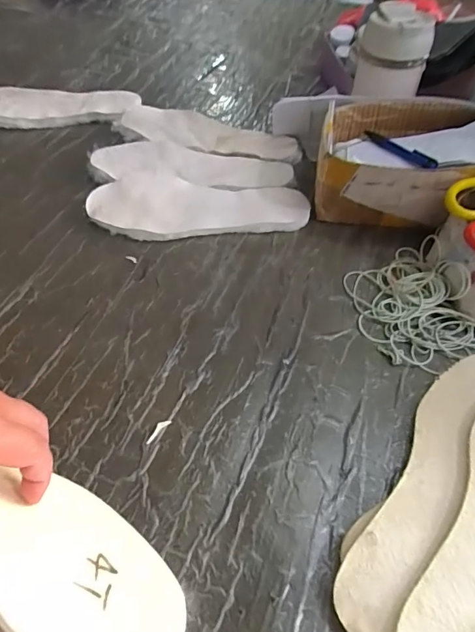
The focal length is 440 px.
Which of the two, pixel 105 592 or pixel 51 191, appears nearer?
pixel 105 592

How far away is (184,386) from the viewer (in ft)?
1.294

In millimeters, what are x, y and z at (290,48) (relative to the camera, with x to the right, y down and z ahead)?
(99, -498, 816)

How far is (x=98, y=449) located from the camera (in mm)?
357

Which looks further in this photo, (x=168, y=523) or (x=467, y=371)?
(x=467, y=371)

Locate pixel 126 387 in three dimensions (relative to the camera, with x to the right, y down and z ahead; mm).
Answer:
(-99, 64, 393)

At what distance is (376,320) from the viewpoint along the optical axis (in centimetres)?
43.5

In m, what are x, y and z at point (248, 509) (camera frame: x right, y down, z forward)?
(0.009, 0.144, 0.328)

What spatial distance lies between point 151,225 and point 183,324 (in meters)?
0.138

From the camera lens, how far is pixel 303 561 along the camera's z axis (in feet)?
0.998

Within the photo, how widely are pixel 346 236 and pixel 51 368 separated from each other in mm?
351

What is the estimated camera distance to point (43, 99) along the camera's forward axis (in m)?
0.672

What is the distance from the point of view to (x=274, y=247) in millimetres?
505

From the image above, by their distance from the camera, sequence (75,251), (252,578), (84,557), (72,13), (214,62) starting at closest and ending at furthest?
(84,557) → (252,578) → (75,251) → (214,62) → (72,13)

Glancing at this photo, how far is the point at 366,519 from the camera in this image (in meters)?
0.309

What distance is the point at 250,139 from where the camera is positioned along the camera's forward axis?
2.040ft

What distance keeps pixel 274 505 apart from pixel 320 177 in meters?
0.350

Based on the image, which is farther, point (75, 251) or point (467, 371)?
point (75, 251)

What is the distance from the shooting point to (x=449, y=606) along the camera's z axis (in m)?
0.269

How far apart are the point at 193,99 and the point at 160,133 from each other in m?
0.159

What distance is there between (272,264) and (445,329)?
187 millimetres

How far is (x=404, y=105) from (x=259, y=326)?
0.330 meters

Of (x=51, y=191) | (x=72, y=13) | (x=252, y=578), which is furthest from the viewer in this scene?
(x=72, y=13)
